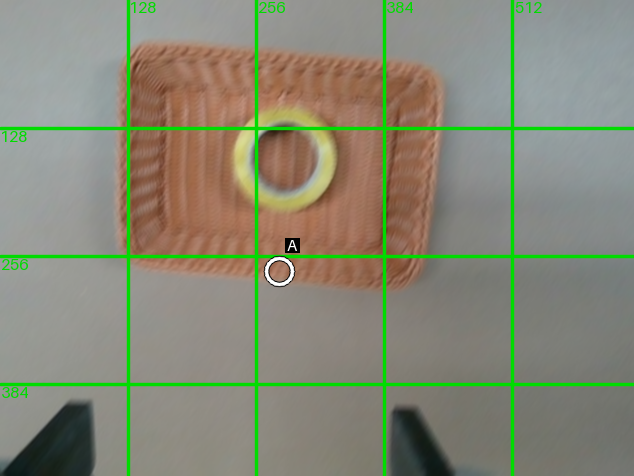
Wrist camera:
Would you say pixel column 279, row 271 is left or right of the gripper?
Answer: right
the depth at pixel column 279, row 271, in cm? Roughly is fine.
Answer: 57 centimetres
